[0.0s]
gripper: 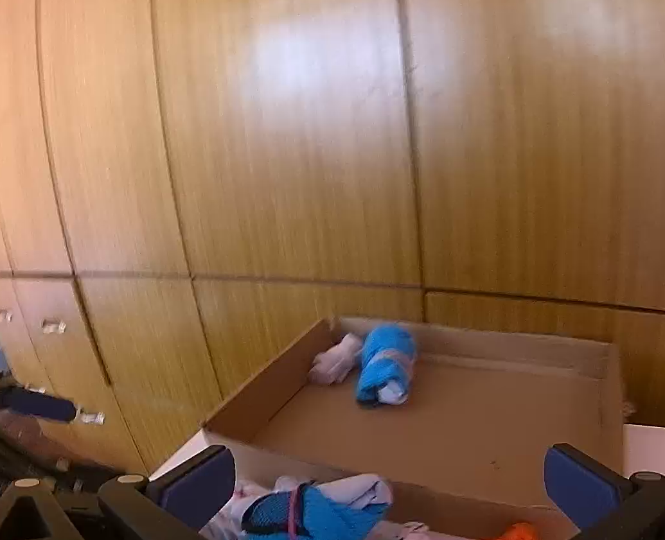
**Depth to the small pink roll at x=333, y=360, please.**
0.466 m

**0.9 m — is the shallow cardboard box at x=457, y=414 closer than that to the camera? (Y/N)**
Y

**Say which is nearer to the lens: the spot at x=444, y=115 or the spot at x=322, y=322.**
the spot at x=444, y=115

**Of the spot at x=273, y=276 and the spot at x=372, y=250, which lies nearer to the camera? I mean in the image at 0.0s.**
the spot at x=372, y=250

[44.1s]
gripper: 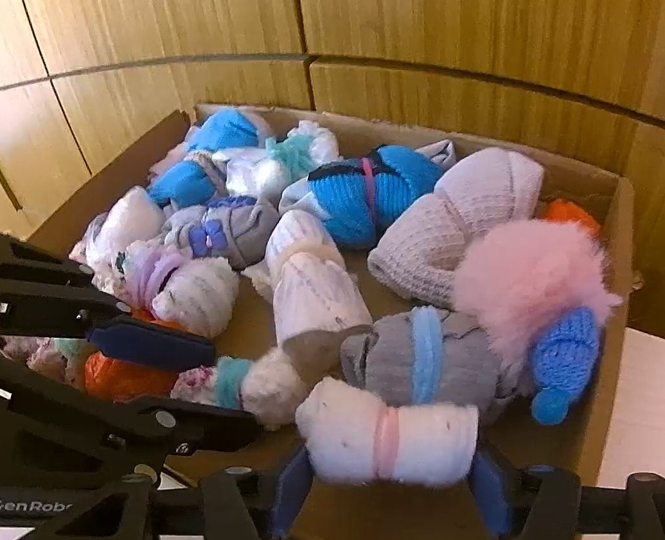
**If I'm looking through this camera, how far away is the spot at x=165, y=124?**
0.310 m

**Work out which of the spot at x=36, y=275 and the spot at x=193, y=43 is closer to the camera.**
the spot at x=36, y=275

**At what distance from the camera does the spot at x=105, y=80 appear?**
0.347 m

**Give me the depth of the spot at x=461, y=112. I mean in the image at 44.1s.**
0.237 m

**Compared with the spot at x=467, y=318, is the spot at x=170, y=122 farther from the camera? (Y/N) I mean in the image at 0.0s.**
Y

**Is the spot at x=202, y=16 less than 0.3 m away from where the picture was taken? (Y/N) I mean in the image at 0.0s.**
N

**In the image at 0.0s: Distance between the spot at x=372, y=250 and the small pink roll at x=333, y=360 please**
0.114 m

